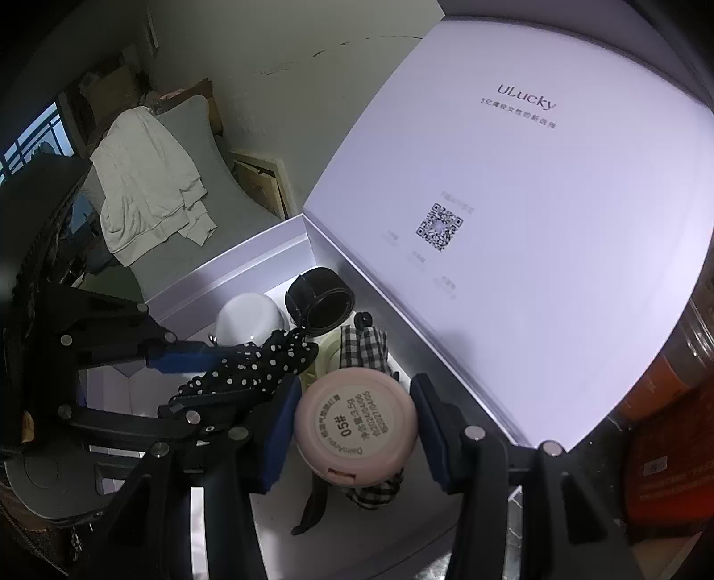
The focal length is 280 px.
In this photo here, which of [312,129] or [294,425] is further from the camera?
[312,129]

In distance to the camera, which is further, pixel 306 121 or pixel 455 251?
pixel 306 121

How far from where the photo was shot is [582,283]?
7.9 centimetres

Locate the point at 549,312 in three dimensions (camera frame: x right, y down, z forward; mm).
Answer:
(77, 2, 88)

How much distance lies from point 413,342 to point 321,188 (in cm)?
12.9

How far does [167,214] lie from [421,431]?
2.632ft

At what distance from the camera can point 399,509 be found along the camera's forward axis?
0.12 m

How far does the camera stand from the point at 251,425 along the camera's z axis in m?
0.09

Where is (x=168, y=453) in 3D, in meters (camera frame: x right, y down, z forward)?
(-0.059, 0.046, 0.063)

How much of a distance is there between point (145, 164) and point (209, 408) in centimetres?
77.2

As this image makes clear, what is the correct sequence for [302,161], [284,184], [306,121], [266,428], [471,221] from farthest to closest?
[284,184]
[302,161]
[306,121]
[471,221]
[266,428]

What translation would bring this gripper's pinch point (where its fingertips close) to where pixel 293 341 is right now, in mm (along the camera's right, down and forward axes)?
(-37, -17, 28)

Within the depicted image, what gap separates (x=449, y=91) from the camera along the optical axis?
11.7 centimetres

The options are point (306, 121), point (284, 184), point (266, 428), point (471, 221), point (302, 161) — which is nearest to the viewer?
point (266, 428)

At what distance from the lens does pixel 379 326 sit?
0.17 m

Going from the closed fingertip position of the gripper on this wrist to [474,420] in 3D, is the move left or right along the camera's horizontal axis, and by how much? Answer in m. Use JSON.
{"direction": "right", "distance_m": 0.057}

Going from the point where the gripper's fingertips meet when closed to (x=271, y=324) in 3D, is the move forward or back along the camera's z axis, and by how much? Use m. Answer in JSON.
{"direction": "forward", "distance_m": 0.041}

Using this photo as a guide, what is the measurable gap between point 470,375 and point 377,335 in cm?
5.7

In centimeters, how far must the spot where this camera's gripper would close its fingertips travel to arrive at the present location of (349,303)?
7.2

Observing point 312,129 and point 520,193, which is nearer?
point 520,193

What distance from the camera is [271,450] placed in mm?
78

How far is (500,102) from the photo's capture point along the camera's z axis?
9.7 centimetres

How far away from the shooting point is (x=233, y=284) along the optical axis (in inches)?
8.07

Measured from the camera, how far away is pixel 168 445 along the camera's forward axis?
6.7 centimetres

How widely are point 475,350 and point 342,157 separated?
15.4 cm

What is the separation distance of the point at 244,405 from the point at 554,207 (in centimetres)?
17.4

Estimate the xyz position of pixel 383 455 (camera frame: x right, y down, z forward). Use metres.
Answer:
(0.011, 0.054, 0.090)
